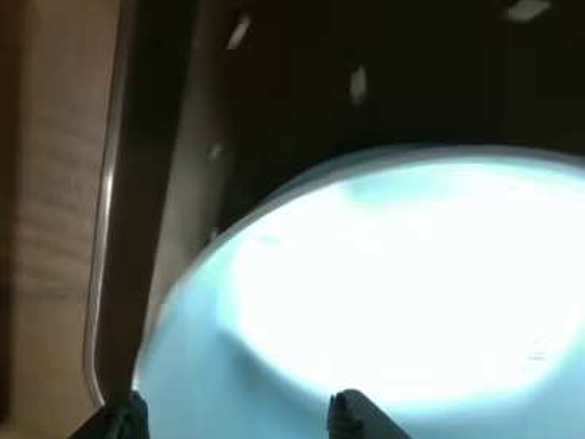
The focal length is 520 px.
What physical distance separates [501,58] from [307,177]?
0.166 ft

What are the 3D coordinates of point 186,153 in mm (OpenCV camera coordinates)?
(-27, -17, 129)

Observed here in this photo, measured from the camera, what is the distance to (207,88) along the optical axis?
12.3cm

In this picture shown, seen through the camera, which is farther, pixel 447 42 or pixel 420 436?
pixel 420 436

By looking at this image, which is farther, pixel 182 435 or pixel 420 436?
pixel 420 436

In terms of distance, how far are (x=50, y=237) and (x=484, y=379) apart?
0.130 m

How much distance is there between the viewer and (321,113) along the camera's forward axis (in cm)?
12.6

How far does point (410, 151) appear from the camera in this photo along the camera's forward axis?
12.7cm

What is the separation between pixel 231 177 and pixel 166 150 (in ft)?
0.058

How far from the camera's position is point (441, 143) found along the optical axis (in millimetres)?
129

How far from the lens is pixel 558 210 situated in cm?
13.1

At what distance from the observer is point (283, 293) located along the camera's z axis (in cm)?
14.3

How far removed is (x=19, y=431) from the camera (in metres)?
0.169

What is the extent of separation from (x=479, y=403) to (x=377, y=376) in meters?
0.030

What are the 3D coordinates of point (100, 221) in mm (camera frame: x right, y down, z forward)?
(-53, 1, 137)

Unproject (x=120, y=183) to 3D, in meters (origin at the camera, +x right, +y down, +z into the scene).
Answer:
(-0.045, -0.009, 0.132)

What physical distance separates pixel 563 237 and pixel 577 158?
19 mm

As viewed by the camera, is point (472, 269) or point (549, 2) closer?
point (549, 2)

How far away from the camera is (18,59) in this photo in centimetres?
12.1

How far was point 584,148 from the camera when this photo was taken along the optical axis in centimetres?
13.0

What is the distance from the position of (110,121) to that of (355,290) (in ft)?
0.256
